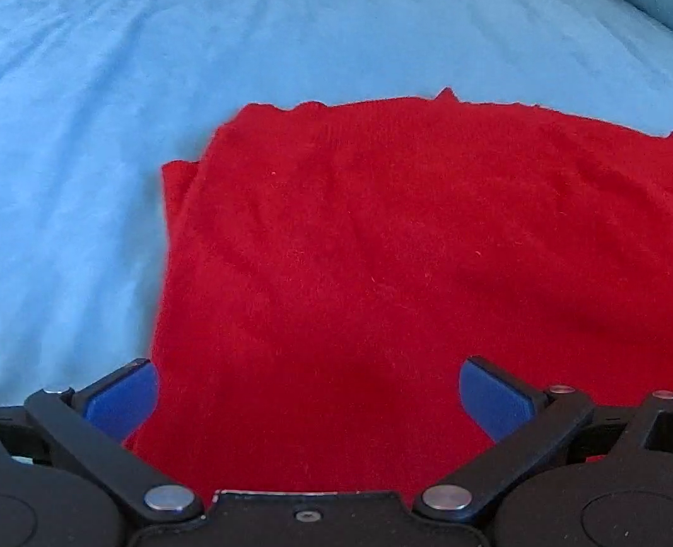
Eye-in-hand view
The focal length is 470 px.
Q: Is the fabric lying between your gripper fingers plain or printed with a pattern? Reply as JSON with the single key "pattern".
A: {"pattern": "plain"}
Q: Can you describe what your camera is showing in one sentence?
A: A piece of red fabric lies spread out on a soft light-blue surface, with the black, blue-padded fingers of a gripper open over its near end.
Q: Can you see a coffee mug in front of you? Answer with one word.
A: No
Q: In terms of distance from the camera, by what margin does point x=193, y=12 exceed point x=462, y=477 (millimetres)?
A: 357
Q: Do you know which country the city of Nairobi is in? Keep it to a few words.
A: Kenya
Q: Please tell me the depth of point x=539, y=429 as seen from the camera. Measure in millimetres.
A: 80
Q: Range to point x=633, y=68 (millimetres)?
A: 449
